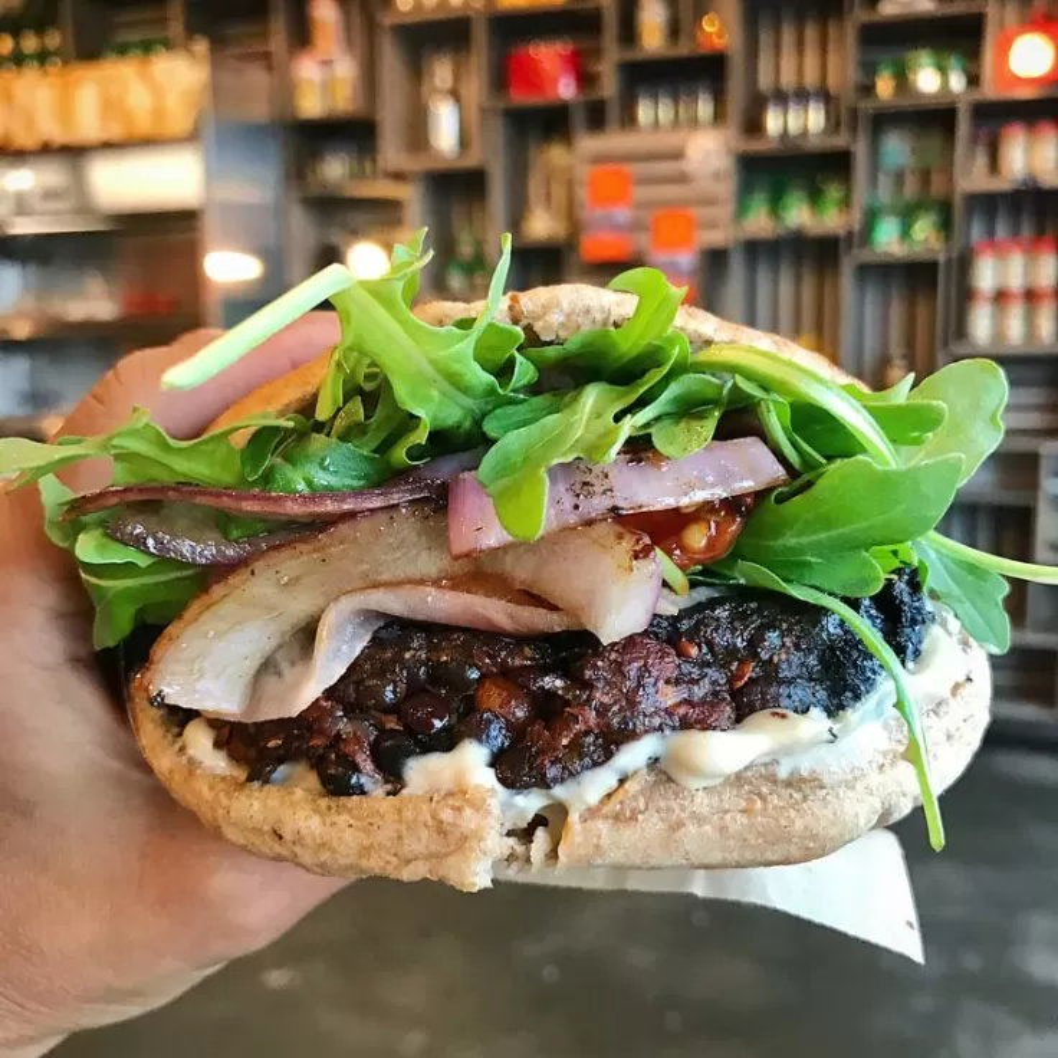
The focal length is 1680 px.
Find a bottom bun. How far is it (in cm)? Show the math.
Location: (597, 831)
Endpoints: (180, 802), (963, 766)
Size in pixels = √((963 − 180)² + (802 − 766)²) = 784 px
Real size ≈ 9.9 cm
Depth = focal length × real size ÷ size in pixels = 1680 × 9.9 ÷ 784 = 21.2 cm
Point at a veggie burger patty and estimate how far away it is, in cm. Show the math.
Location: (575, 686)
Endpoints: (178, 726), (920, 634)
Size in pixels = √((920 − 178)² + (726 − 634)²) = 748 px
Real size ≈ 9.7 cm
Depth = focal length × real size ÷ size in pixels = 1680 × 9.7 ÷ 748 = 21.8 cm
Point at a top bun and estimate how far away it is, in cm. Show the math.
Location: (549, 329)
Endpoints: (210, 427), (848, 375)
Size in pixels = √((848 − 210)² + (427 − 375)²) = 640 px
Real size ≈ 8.4 cm
Depth = focal length × real size ÷ size in pixels = 1680 × 8.4 ÷ 640 = 22.1 cm
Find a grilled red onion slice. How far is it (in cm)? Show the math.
Location: (383, 561)
Endpoints: (163, 634), (650, 548)
Size in pixels = √((650 − 163)² + (634 − 548)²) = 495 px
Real size ≈ 6.5 cm
Depth = focal length × real size ÷ size in pixels = 1680 × 6.5 ÷ 495 = 22.1 cm
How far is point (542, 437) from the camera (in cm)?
20.9
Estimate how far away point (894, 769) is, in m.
0.221
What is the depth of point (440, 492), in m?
0.219
